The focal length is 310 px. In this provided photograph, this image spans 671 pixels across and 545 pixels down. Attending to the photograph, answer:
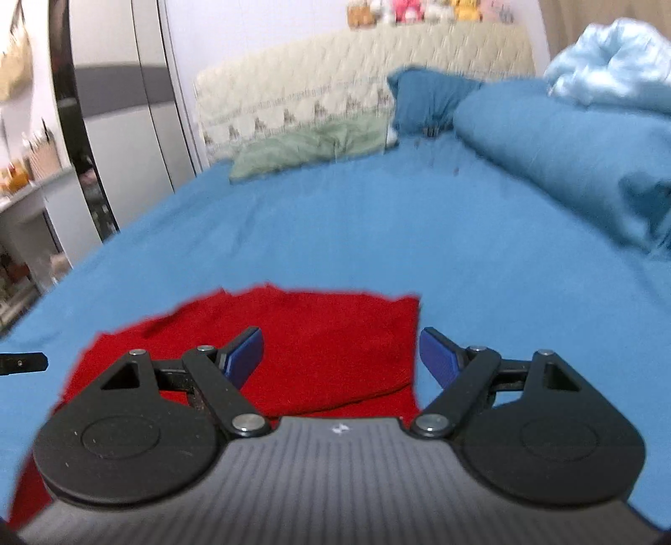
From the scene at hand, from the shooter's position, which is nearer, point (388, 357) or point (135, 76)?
point (388, 357)

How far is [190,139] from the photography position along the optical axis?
1.589 meters

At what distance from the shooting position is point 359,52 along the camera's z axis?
1.202m

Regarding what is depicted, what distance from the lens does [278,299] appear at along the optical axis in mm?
374

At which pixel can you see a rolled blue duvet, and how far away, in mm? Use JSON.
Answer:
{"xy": [565, 146], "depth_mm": 359}

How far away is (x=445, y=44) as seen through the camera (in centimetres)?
112.0

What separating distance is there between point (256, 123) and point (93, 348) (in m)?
1.331

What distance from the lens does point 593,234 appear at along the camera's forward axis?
1.028 feet

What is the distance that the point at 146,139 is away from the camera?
4.034 feet

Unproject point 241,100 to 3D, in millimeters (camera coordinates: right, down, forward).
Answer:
(-486, -809, 1357)

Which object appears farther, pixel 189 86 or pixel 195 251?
pixel 189 86

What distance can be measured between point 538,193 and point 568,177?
10.3cm

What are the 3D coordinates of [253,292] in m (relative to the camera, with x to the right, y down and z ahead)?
(-0.113, 0.040, 0.401)

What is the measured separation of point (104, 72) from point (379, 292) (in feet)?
4.796

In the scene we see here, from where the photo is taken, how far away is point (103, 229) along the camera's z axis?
0.968m

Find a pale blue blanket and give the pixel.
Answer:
(612, 63)

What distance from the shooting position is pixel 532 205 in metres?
0.431

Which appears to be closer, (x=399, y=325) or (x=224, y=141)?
(x=399, y=325)

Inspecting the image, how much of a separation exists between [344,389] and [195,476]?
20.6cm
